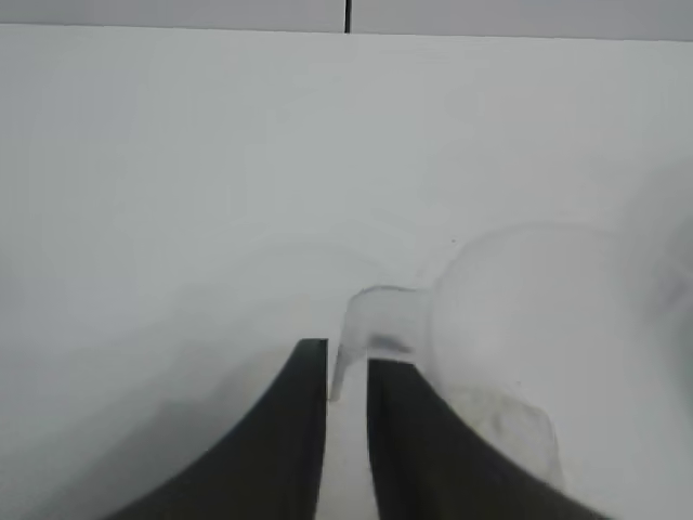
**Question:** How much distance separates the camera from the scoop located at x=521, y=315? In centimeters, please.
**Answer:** It's 22.7 cm away.

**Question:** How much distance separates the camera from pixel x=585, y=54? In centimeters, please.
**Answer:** It's 36.3 cm away.

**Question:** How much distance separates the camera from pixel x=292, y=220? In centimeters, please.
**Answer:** It's 25.3 cm away.

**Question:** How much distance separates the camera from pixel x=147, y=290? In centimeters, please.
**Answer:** It's 22.5 cm away.

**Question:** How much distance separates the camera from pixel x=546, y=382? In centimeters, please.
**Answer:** It's 21.0 cm away.

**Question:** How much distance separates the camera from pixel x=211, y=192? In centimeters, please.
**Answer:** It's 26.2 cm away.

